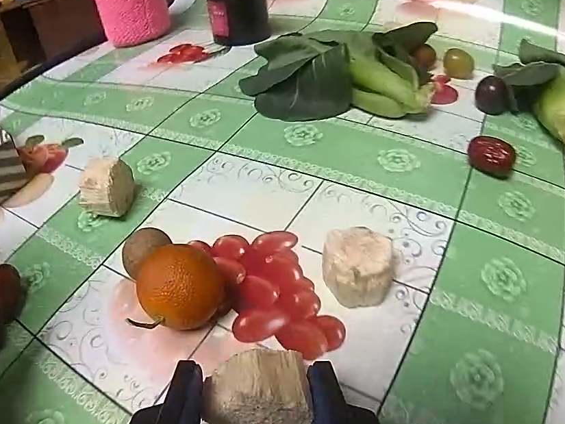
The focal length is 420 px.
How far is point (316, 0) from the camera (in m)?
0.402
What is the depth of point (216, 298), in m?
0.145
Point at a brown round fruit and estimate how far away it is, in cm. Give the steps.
Location: (143, 242)
Endpoints: (123, 267), (159, 230)
Size in the image = sqrt((159 - 123)^2 + (267 - 230)^2) = 52 px
Real size ≈ 2.1 cm
Distance = focal length * real size / size in the image = 420 * 2.1 / 52 = 17.0 cm
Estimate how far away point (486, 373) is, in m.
0.127
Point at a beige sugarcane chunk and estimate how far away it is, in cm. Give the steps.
Location: (356, 255)
Endpoints: (358, 227), (358, 307)
Size in the image = 307 - 227 = 80 px
Real size ≈ 3.0 cm
Distance = focal length * real size / size in the image = 420 * 3.0 / 80 = 15.8 cm
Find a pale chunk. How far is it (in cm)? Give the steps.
Location: (109, 177)
Endpoints: (104, 215), (110, 156)
Size in the image = sqrt((110 - 104)^2 + (215 - 156)^2) = 59 px
Real size ≈ 2.9 cm
Distance = focal length * real size / size in the image = 420 * 2.9 / 59 = 20.6 cm
